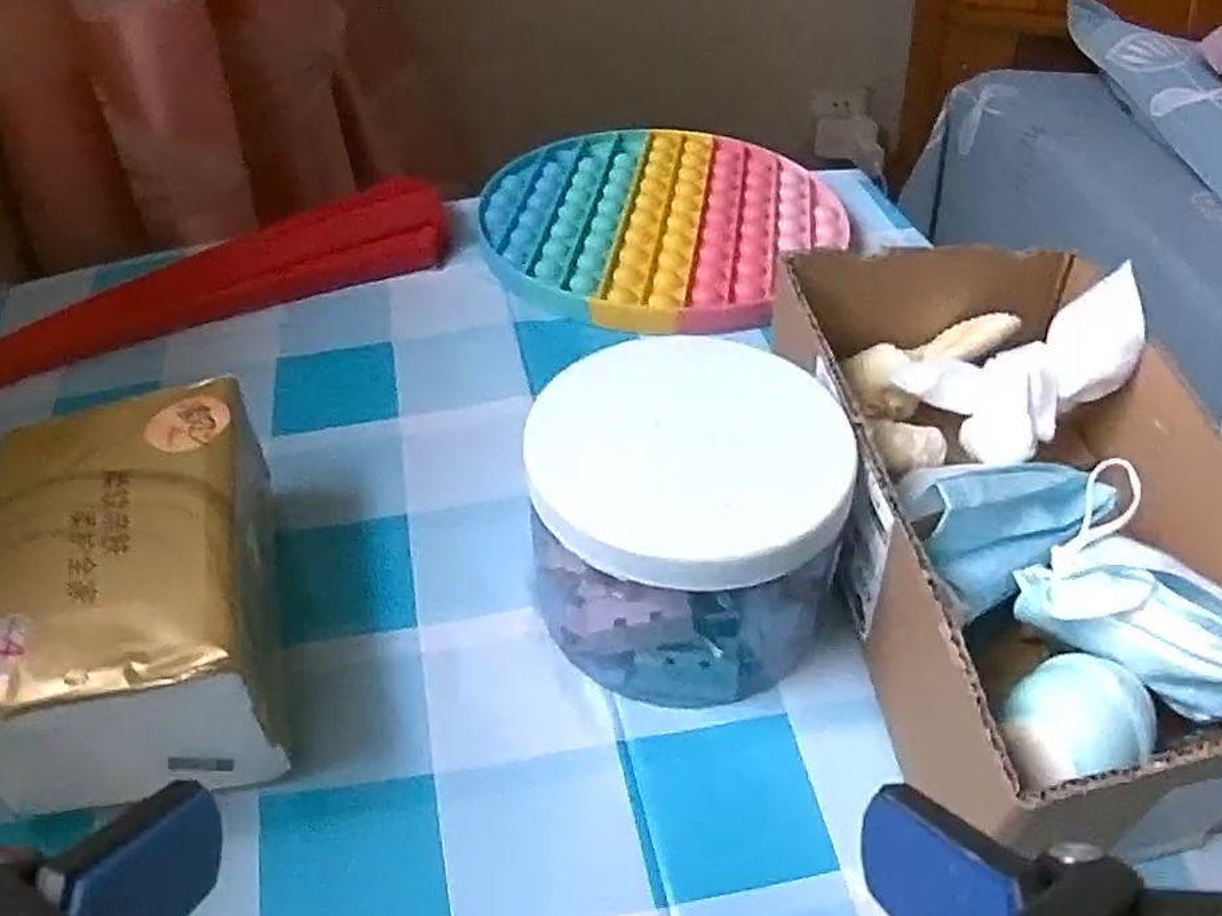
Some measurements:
Does moving the jar rightward, as the camera sees it, eat into the gap between it and the gold tissue pack?

no

If this photo were rotated a quarter turn counterclockwise, would the jar end up above or below the gold tissue pack?

above

